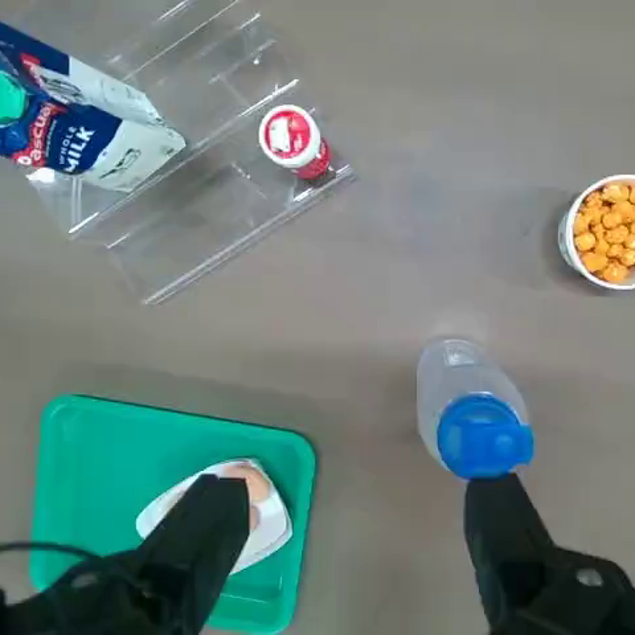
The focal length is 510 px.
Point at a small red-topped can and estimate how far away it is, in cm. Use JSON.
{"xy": [293, 144], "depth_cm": 47.8}
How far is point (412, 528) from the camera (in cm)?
63.3
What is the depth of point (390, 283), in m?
0.601
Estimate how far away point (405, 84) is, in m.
0.575
